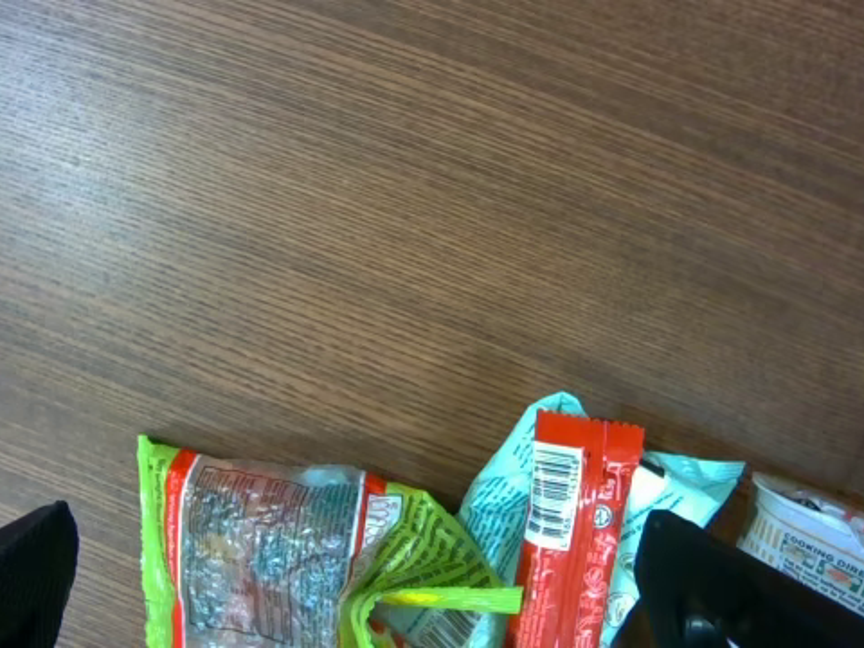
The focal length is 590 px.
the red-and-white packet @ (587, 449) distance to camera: 188 mm.
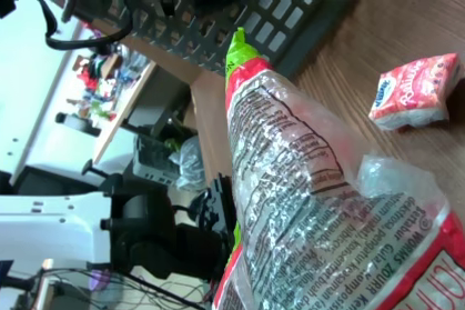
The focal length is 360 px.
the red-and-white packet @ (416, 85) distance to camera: 293 mm.
